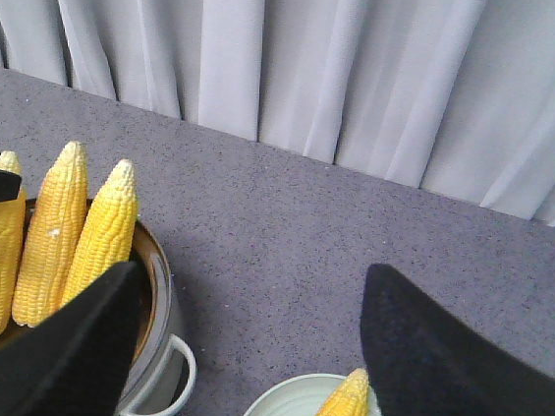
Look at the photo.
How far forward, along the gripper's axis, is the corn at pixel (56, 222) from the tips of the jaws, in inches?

11.7 inches ahead.

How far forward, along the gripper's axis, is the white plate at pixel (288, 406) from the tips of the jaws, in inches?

10.3 inches ahead.

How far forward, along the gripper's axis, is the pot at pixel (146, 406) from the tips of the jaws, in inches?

7.9 inches ahead.

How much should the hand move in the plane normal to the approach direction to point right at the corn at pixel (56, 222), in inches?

Go 6.9 inches to the left and 5.0 inches down.

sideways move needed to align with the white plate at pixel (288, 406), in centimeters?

3.6 centimeters to the right, approximately.

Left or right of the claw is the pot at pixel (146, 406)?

Going by the photo, left.

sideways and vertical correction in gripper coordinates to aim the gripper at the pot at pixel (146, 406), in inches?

In the gripper's own frame, pointing the fingers straight at the pot at pixel (146, 406) calls for a shift of 3.3 inches to the left and 9.5 inches down.

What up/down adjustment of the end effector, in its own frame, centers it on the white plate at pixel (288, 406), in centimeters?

Move 30.8 centimeters down.

